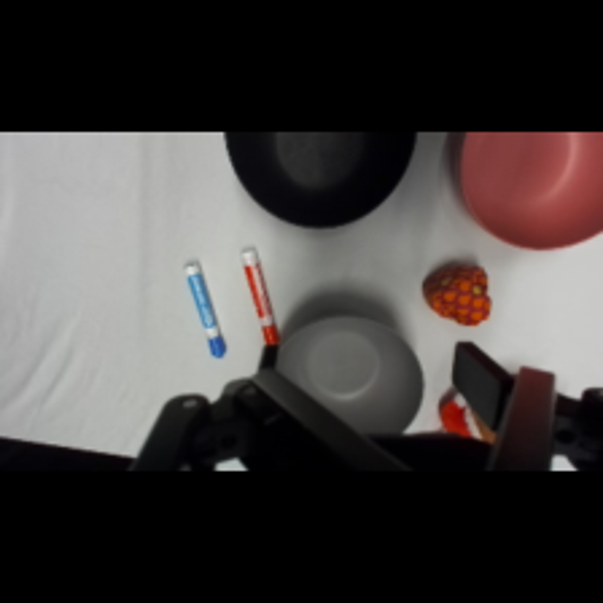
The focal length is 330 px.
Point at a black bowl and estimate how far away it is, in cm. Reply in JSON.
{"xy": [305, 179], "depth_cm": 36.3}
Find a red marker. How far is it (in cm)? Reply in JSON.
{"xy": [254, 273], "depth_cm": 38.3}
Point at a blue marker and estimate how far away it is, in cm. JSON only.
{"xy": [192, 267], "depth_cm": 38.6}
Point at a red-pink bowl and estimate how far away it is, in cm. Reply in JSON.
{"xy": [526, 189], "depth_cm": 35.2}
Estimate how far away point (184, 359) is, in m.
0.436
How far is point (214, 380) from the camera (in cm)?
44.3
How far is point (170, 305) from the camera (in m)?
0.415
